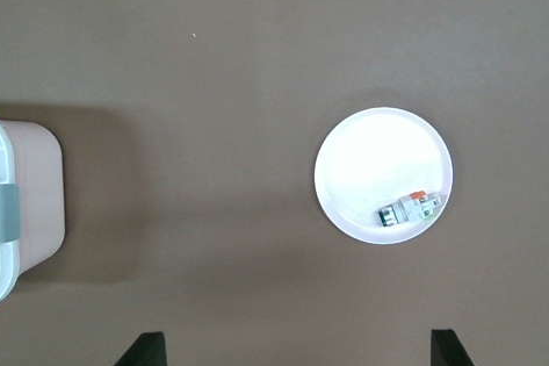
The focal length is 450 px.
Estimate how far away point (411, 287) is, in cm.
63.6
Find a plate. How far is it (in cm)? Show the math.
Location: (384, 155)
Endpoints: (315, 175), (452, 175)
Size in pixels = 452 − 315 = 137 px
Real size ≈ 18.4 cm
Distance = focal length × real size ÷ size in pixels = 450 × 18.4 ÷ 137 = 60.4 cm
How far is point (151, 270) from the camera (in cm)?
65.1
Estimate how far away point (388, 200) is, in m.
0.62
